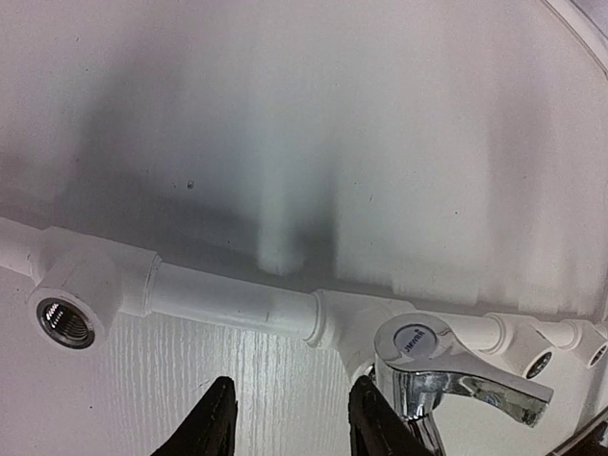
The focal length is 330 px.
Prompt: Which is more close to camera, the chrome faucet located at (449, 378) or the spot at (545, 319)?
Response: The chrome faucet located at (449, 378) is closest.

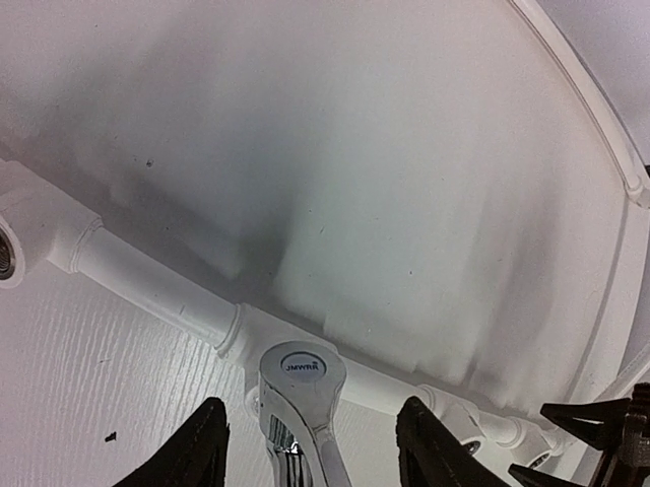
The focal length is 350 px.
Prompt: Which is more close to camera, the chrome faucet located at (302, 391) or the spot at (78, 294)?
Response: The chrome faucet located at (302, 391) is closest.

